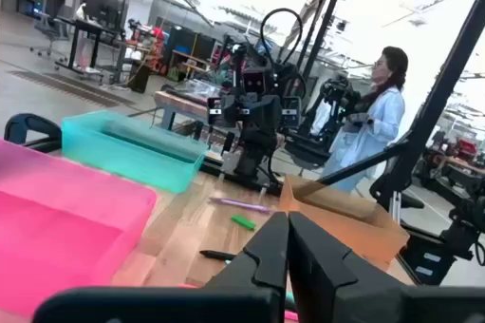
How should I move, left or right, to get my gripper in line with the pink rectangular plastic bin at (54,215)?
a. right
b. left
b
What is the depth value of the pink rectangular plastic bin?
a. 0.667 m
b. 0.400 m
b
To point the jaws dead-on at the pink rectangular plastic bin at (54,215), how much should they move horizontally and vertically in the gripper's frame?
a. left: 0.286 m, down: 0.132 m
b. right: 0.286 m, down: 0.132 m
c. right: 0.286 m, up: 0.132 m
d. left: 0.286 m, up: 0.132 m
a
